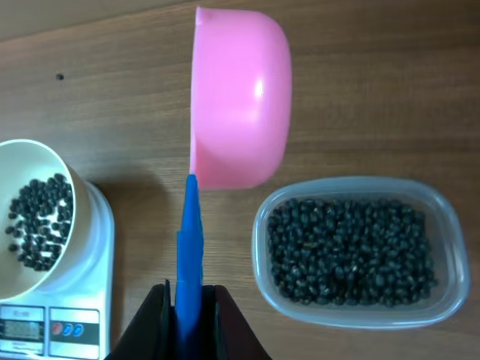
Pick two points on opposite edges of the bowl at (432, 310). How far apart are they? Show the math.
Actual size ≈ 12.2 cm
Opposite edges: (361, 177), (361, 328)
Size in the image = 328 - 177 = 151 px
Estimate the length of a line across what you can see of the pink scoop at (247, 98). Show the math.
Actual size ≈ 3.4 cm
Opposite edges: (191, 98), (291, 99)
Size in the image = √((291 - 191)² + (99 - 98)²) = 100 px
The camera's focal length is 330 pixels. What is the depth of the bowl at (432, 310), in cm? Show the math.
Distance from the camera = focal length × actual size / size in the image = 330 × 12.2 / 151 = 26.7 cm
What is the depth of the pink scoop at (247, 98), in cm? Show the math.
Distance from the camera = focal length × actual size / size in the image = 330 × 3.4 / 100 = 11.2 cm
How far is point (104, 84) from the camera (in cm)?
47.9
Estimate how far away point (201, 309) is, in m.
0.08
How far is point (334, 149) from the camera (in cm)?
36.9
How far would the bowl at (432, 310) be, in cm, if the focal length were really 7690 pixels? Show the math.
Distance from the camera = focal length × actual size / size in the image = 7690 × 12.2 / 151 = 621.3 cm
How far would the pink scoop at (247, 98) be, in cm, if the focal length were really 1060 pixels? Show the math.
Distance from the camera = focal length × actual size / size in the image = 1060 × 3.4 / 100 = 36.0 cm
